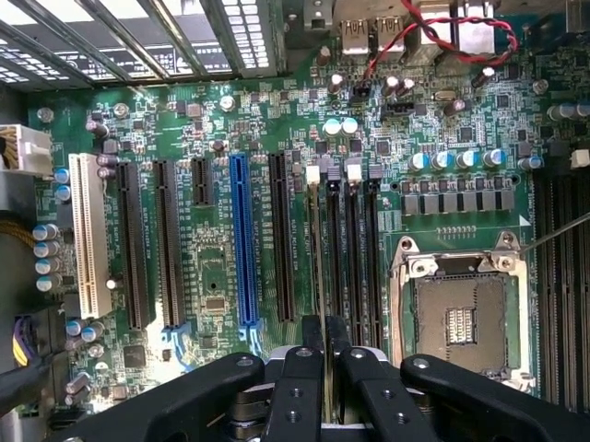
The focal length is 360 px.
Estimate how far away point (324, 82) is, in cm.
19.8
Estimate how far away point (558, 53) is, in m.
0.198
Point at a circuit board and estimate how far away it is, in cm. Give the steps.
Pixel: (271, 122)
Edge pixels: (107, 246), (528, 174)
Size in the image = √((528 − 107)² + (246 − 174)²) = 427 px
Physical size ≈ 23.8 cm
Distance from the camera = focal length × physical size / size in the image = 360 × 23.8 / 427 = 20.1 cm
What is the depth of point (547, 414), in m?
0.078
